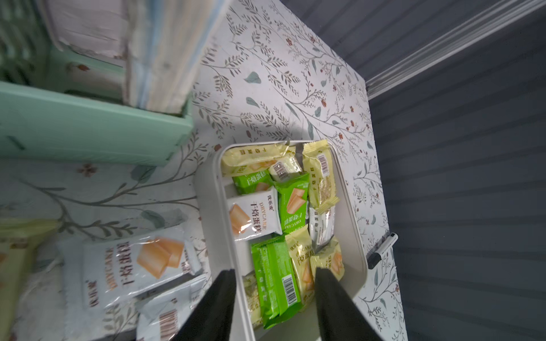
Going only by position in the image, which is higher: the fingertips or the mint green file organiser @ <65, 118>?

the mint green file organiser @ <65, 118>

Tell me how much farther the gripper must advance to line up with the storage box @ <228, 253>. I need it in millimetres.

46 millimetres

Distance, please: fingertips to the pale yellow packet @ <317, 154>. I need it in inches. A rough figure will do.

7 inches

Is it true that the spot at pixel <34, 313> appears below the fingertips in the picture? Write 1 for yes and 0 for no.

1

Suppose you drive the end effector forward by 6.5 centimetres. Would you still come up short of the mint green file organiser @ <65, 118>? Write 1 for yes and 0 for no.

0

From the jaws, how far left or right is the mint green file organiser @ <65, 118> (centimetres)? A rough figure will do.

left by 10 centimetres

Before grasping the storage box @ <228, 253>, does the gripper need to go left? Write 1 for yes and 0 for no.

1

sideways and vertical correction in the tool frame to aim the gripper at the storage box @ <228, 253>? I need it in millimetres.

left by 35 millimetres; down by 37 millimetres

